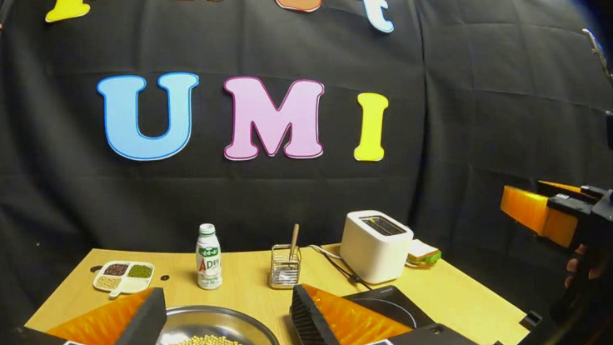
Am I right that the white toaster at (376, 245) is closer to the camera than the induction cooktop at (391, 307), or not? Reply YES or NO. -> NO.
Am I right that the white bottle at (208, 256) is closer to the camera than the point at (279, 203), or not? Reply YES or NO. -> YES.
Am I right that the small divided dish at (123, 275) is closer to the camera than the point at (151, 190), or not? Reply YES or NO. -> YES.
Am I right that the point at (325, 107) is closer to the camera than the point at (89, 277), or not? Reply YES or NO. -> NO.
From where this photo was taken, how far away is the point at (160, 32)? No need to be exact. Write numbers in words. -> Sixty-seven centimetres.
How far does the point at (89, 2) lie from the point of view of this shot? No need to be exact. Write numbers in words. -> Fifty-two centimetres.
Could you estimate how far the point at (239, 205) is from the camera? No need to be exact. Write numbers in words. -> Eighty-eight centimetres.
